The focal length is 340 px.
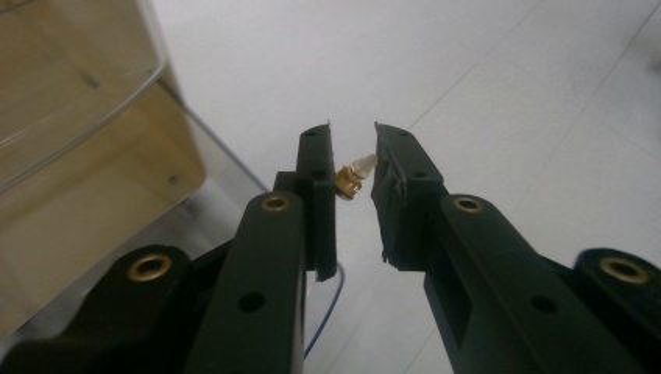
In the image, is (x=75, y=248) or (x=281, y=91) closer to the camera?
(x=75, y=248)

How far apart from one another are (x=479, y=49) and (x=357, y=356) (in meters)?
0.27

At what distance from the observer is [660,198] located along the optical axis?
250 mm

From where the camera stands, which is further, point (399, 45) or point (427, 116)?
point (399, 45)

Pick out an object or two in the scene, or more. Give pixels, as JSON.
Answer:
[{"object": "thin blue wire", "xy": [334, 301]}]

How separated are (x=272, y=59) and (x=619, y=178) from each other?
28.0 cm

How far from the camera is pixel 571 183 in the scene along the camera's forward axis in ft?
0.81

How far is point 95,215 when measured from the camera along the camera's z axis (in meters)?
0.17

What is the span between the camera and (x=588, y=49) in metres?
0.32

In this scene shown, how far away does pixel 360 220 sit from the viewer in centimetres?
21.2

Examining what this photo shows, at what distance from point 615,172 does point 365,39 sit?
0.22 metres

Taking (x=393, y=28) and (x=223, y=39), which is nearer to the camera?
(x=223, y=39)

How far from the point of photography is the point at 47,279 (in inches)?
6.18

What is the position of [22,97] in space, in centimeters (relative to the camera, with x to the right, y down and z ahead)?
(-17.6, -5.1, 19.2)

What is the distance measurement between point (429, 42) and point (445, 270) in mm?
266

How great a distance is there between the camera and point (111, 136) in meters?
0.20

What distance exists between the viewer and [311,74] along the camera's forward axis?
261 millimetres

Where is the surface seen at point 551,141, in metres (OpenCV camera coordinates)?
(0.171, -0.036, 0.261)
